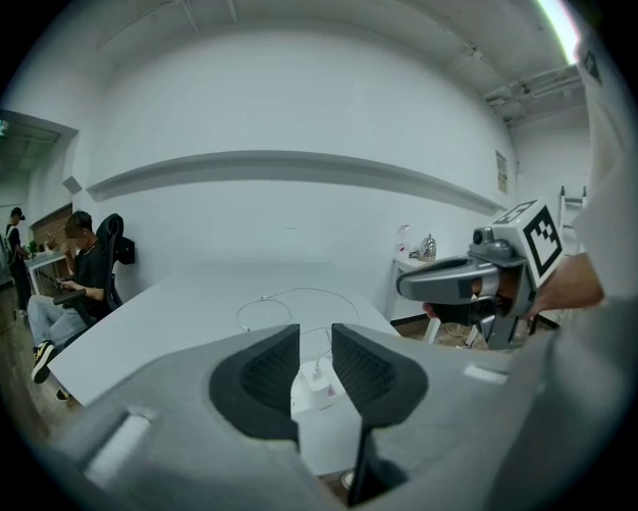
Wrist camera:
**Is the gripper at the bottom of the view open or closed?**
Partly open.

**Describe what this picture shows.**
A wide-angle view past a gripper's black jaws shows a white table with a white plug and cable on it, a hand holding another gripper device with a black-and-white marker on the right, and two people on the left.

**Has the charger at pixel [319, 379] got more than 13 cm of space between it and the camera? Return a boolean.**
true

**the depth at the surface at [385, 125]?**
About 86.1 cm from the camera.

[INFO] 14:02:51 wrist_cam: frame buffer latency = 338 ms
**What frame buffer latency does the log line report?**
338 ms

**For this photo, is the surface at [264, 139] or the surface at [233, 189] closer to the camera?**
The surface at [264, 139].

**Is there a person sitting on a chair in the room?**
Yes, a person in a dark shirt is sitting on a black chair on the left.

